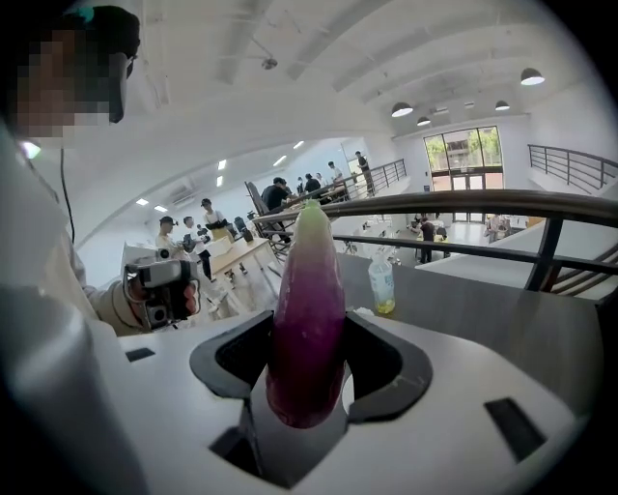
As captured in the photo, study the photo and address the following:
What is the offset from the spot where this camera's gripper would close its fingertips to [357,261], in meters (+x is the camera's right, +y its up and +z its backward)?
(0.269, -0.033, -0.643)

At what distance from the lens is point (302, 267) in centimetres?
9.8

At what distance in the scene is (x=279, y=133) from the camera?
99.40 inches

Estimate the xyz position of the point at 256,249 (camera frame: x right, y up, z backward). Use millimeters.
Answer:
(-673, -61, -1848)

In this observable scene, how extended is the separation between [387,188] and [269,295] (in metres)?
5.336

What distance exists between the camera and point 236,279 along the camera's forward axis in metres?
3.365

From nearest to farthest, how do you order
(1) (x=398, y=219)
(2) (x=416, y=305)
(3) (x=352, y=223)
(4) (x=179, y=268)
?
(4) (x=179, y=268) < (2) (x=416, y=305) < (3) (x=352, y=223) < (1) (x=398, y=219)

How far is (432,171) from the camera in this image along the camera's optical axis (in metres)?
4.810

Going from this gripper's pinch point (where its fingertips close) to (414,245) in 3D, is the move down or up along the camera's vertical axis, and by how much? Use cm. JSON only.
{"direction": "up", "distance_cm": 5.4}

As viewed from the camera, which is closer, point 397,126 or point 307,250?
point 307,250

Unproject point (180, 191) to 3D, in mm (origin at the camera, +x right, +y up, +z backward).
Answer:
(-5792, 2414, -5180)

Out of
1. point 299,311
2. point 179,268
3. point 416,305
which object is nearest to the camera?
point 299,311

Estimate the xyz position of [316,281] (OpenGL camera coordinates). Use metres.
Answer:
(0.005, -0.024, -0.094)

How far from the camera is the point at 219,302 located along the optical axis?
8.821 feet

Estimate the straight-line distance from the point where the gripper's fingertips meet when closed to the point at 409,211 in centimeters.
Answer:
63.9

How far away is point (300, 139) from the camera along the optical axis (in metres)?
2.817

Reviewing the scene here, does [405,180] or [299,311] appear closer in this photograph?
[299,311]

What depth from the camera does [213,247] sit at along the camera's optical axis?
7.476 ft

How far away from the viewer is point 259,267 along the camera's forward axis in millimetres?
3444

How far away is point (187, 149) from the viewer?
1708 mm

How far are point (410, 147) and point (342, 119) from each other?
12.668 feet

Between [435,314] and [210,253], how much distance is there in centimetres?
287.6

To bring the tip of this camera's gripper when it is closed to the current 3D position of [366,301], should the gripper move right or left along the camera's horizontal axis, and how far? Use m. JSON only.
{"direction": "right", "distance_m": 0.225}

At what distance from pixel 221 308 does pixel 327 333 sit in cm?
324.7

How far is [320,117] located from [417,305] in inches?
165.37

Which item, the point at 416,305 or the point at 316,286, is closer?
the point at 316,286

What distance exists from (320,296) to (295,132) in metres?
3.610
